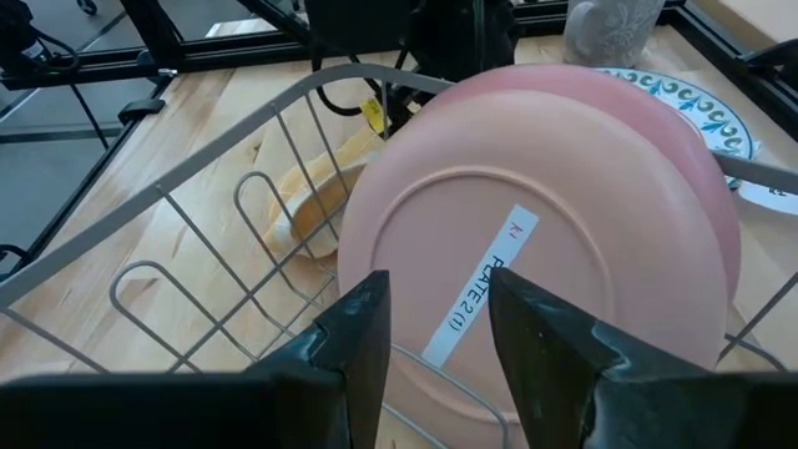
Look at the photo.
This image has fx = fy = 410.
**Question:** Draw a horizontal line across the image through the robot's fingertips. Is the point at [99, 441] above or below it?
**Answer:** The point at [99, 441] appears below the robot's fingertips in the image.

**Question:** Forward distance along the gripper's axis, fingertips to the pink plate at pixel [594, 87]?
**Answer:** It's 99 mm.

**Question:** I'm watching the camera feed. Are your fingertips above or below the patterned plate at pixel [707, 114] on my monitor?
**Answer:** In the picture, the fingertips are below the patterned plate at pixel [707, 114].

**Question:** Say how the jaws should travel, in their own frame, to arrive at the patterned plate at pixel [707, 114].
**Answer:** Travel 270 mm to the right, 21 mm up and 285 mm forward.

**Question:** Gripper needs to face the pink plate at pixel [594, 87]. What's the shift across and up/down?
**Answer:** Go 78 mm to the right and 49 mm up.

